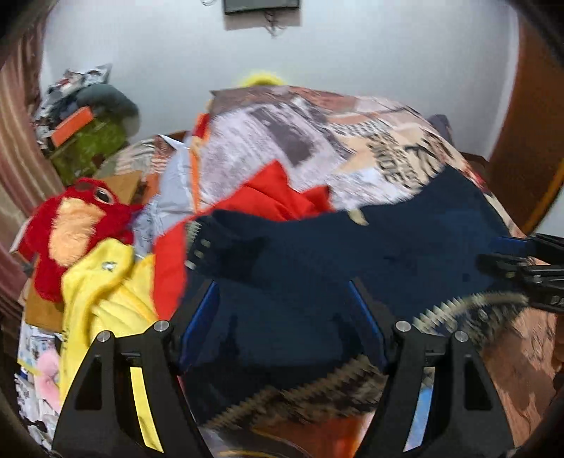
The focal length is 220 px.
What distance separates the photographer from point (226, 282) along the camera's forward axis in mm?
183

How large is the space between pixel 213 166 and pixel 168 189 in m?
0.100

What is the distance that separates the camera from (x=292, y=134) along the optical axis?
1.367 ft

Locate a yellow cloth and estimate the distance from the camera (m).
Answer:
(106, 299), 0.206 m

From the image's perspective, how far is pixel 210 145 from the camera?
382 mm

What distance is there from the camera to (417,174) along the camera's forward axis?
362 millimetres

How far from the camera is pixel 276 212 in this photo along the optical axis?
9.89 inches

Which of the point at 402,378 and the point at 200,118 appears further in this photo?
the point at 200,118

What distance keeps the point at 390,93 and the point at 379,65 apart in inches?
8.40

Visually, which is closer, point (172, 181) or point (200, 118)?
point (172, 181)

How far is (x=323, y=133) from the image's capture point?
0.441m

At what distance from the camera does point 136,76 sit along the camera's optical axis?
87.9cm

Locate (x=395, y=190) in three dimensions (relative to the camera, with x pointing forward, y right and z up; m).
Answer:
(0.306, 0.178, 0.059)

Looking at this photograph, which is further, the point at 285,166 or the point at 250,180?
the point at 285,166

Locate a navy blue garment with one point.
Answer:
(405, 247)

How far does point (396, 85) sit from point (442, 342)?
152.7 cm

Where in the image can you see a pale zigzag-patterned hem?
(317, 391)

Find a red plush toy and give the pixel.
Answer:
(71, 226)

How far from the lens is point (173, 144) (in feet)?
2.236

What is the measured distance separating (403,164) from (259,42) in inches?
42.65

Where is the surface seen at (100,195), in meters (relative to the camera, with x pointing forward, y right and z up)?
(0.340, -0.391, 0.071)

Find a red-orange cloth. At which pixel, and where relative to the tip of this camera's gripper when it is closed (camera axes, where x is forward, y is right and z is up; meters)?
(268,201), offset (0.127, -0.017, 0.067)
